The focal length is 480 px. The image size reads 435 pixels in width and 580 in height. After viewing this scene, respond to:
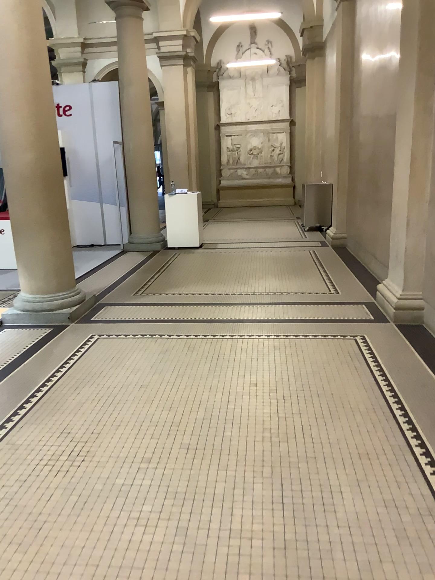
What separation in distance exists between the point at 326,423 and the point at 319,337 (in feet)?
4.59

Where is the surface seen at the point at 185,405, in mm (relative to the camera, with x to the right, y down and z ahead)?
(-194, 769, 3045)

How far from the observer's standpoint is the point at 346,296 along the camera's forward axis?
16.1 feet

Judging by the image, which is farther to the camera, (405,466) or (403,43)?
(403,43)

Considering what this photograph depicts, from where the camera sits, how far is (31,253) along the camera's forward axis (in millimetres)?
4762

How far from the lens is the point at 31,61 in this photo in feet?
14.4

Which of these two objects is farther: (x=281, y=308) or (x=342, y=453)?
(x=281, y=308)

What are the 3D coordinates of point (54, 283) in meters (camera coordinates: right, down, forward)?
(-1.64, 0.00, 4.88)

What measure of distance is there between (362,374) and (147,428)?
1552 millimetres

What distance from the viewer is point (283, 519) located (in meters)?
2.04

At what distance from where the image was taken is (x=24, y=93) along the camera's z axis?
4426mm

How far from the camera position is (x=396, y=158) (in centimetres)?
436

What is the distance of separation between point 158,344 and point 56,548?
2271 mm

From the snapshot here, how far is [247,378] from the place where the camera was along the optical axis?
3.40 m

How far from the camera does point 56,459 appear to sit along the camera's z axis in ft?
8.23

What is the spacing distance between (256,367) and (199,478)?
135 centimetres

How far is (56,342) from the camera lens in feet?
13.8

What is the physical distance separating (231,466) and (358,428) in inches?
30.8

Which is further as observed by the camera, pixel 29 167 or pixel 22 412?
pixel 29 167

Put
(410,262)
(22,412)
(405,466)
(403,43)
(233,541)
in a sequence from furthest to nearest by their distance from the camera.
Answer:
(410,262) > (403,43) > (22,412) > (405,466) > (233,541)

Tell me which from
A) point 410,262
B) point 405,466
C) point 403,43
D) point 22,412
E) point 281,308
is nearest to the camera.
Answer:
point 405,466

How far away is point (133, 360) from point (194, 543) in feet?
6.56

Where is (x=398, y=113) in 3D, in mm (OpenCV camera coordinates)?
(1603, -1498, 4246)
